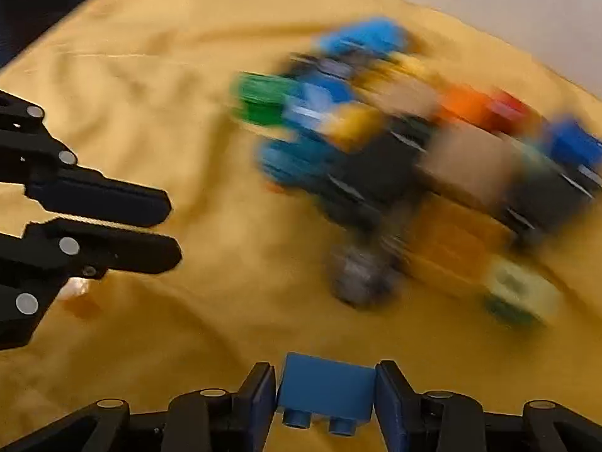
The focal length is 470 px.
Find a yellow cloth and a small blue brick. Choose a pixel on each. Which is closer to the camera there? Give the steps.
Yellow cloth: pixel (141, 48), depth ≈ 30.9 cm
Small blue brick: pixel (325, 388), depth ≈ 13.6 cm
Depths: 13.6 < 30.9
Answer: small blue brick
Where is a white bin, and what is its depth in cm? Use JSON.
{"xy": [570, 11], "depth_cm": 21.7}
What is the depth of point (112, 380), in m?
0.184
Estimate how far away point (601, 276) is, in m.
0.183
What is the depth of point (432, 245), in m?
0.184
